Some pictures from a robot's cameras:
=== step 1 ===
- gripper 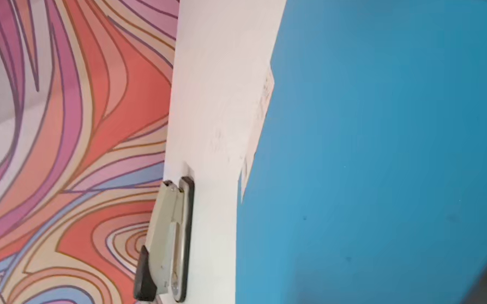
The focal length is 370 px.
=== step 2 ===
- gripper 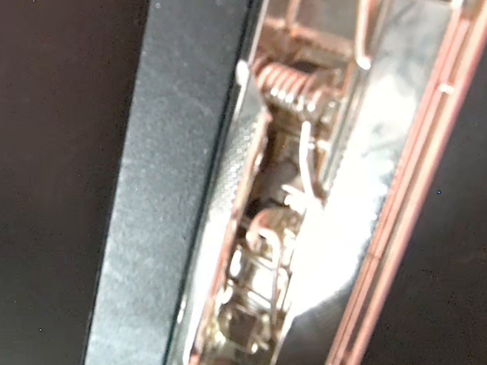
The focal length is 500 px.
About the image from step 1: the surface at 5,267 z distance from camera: 0.590 m.
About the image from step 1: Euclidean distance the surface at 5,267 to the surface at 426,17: 0.685 m.
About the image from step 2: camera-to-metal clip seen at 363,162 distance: 0.086 m.
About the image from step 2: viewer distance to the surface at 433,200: 0.083 m.
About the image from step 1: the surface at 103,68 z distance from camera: 0.576 m.
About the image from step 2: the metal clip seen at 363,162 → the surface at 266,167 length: 0.017 m.
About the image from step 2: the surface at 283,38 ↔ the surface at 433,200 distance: 0.035 m.
